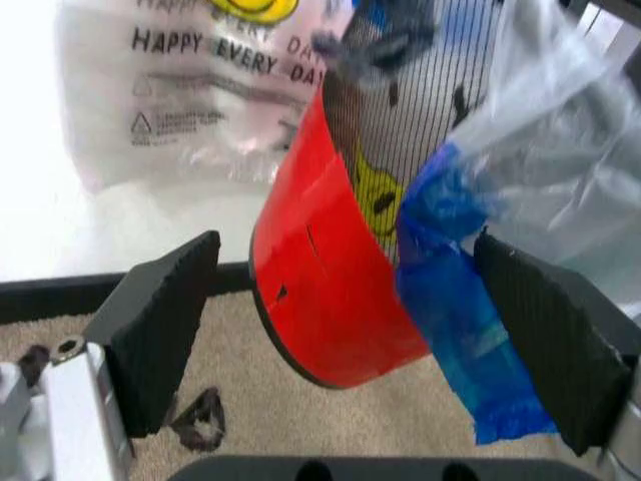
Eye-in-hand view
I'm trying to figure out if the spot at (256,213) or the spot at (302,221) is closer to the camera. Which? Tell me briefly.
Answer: The spot at (302,221), I think.
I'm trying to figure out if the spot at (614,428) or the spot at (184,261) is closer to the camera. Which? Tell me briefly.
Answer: The spot at (614,428), I think.
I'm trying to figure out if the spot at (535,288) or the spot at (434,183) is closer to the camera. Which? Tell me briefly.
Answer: The spot at (535,288), I think.
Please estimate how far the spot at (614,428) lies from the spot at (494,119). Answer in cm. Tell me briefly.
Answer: Approximately 7.8 centimetres.
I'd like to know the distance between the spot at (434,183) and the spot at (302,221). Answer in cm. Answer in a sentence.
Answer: They're about 12.5 centimetres apart.
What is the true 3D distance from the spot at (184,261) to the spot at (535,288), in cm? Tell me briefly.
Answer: Around 10.5 centimetres.
